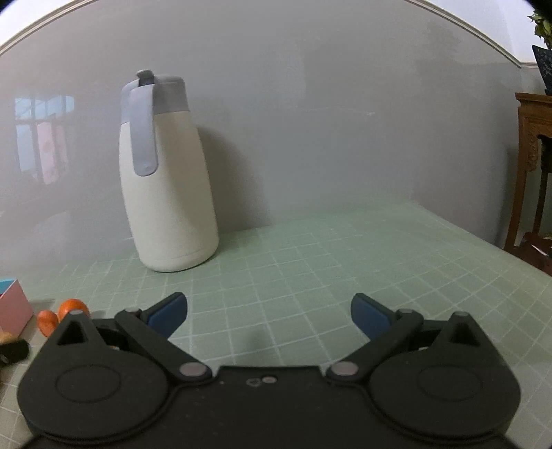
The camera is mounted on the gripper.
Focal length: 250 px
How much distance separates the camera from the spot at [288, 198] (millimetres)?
Around 469 millimetres.
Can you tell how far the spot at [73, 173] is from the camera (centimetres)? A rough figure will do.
Its depth is about 37 centimetres.
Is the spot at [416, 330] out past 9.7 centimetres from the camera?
no
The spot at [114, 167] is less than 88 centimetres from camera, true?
yes
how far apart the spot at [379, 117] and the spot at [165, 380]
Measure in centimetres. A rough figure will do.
Close to 54 centimetres.
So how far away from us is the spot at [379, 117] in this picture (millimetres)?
The depth is 449 millimetres.
